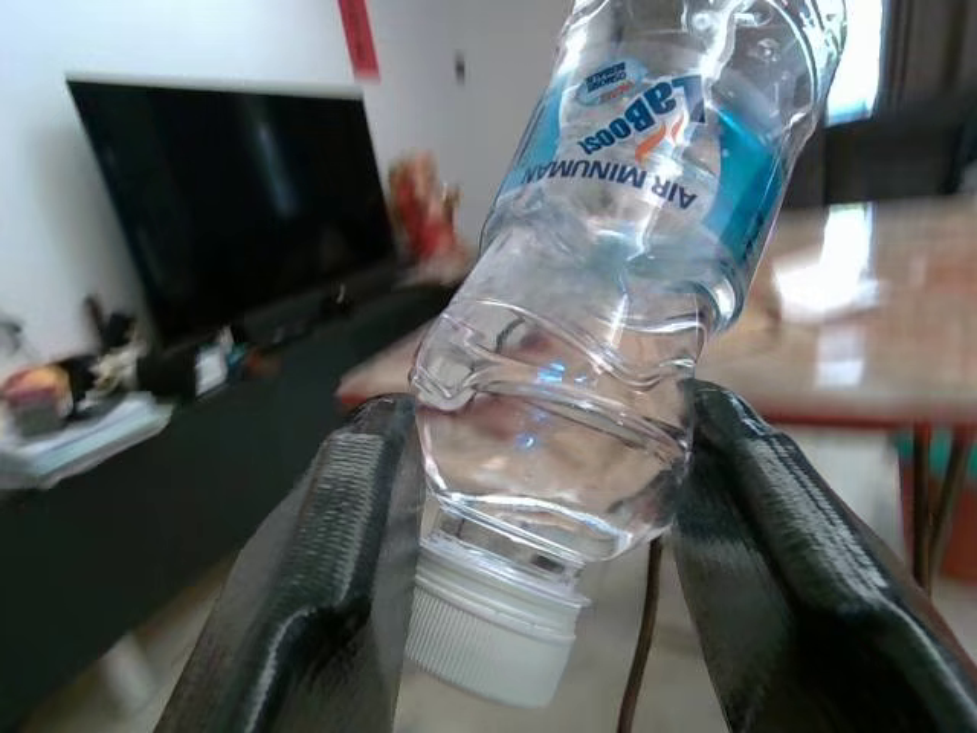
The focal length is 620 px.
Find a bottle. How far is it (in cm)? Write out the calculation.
Position in the image: (635, 206)
Edges: (469, 277), (695, 360)
Apparent size = √((695 − 469)² + (360 − 277)²) = 241 px
True size ≈ 4.0 cm
Depth = focal length × true size / apparent size = 620 × 4.0 / 241 = 10.3 cm
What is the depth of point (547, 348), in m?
0.10
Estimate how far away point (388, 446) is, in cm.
8.1
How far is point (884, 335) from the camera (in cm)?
54.5
